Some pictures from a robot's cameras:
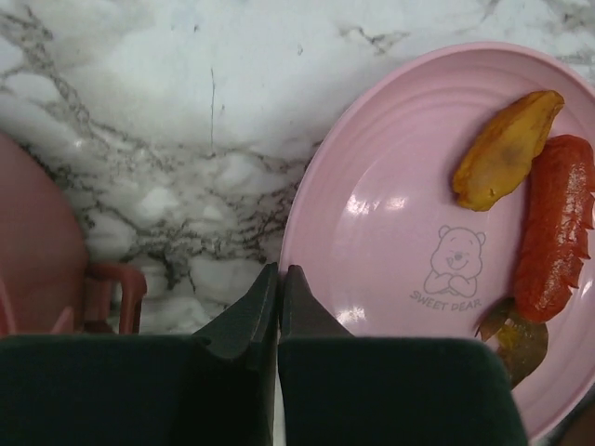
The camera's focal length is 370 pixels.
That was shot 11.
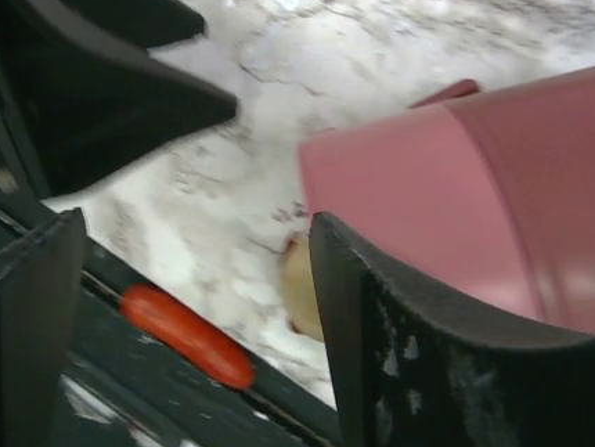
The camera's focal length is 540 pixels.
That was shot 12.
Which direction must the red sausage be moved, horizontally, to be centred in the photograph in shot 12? Right.
